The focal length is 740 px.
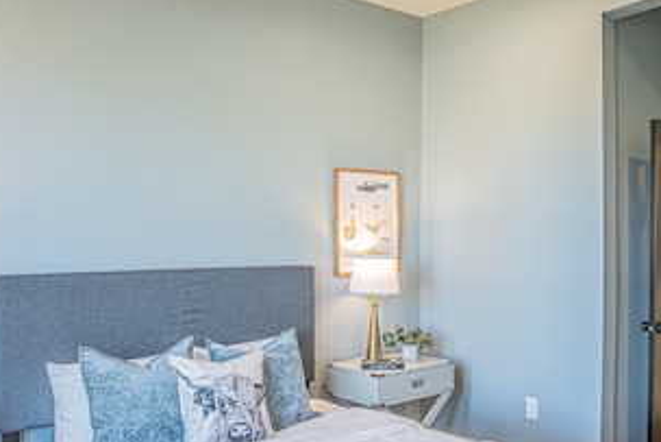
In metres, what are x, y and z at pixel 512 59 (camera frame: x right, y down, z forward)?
(1.08, -0.95, 4.33)

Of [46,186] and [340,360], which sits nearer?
[46,186]

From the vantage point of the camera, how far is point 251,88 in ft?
13.5

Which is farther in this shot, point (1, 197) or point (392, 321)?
point (392, 321)

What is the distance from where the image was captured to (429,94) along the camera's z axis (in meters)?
4.87

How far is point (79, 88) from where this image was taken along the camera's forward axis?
3553 millimetres

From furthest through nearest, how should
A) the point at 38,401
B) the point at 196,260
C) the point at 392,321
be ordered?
the point at 392,321
the point at 196,260
the point at 38,401

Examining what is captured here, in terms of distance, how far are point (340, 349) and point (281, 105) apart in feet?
4.86

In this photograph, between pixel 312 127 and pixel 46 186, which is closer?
pixel 46 186

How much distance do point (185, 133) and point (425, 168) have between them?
1713mm

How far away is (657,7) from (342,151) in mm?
1965

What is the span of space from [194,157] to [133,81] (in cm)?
47

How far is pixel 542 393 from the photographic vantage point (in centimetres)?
413

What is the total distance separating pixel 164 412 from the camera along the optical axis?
9.70 feet

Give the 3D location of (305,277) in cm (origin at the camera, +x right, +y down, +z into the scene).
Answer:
(-13, 33, 422)

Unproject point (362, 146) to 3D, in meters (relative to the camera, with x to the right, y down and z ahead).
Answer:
(0.20, -0.46, 4.59)

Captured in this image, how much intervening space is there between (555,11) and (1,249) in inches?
121

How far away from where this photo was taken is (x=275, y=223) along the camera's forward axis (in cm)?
419

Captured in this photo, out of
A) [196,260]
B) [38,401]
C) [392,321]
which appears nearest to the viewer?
[38,401]

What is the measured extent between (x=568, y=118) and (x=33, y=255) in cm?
281

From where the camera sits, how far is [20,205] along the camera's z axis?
3375 mm

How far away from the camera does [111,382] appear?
2964mm

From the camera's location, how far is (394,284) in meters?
4.19
